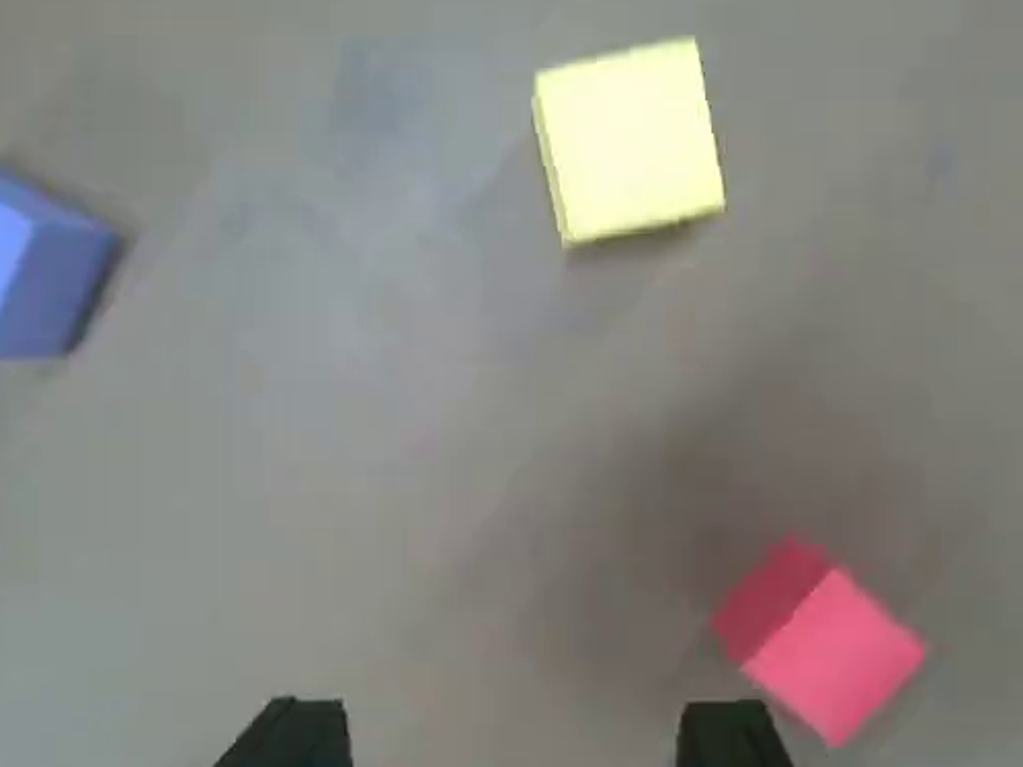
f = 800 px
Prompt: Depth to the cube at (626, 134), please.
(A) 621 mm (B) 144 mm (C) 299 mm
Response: (C)

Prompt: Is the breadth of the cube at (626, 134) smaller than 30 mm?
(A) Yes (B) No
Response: (B)

